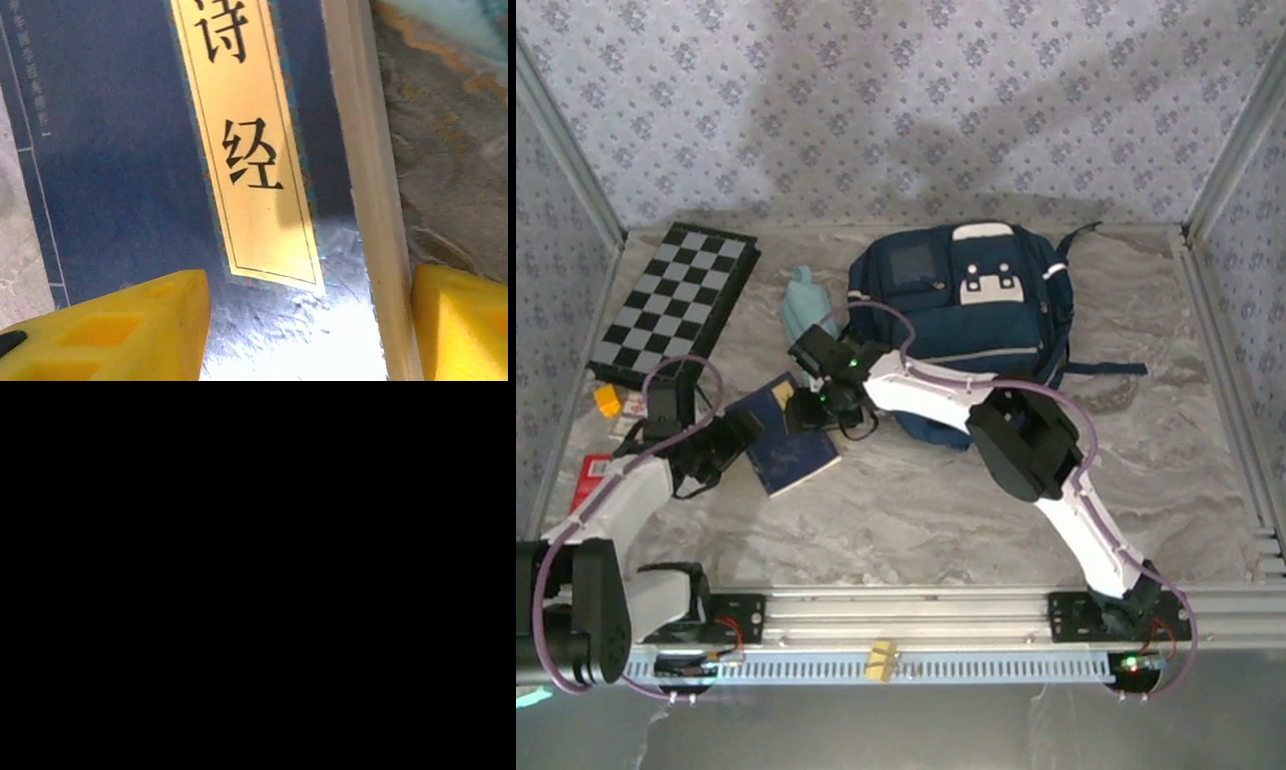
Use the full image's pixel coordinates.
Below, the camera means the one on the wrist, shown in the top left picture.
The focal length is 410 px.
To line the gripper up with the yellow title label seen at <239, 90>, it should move fifteen millimetres left and forty-two millimetres up.
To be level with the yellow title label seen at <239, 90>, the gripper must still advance fifteen millimetres.
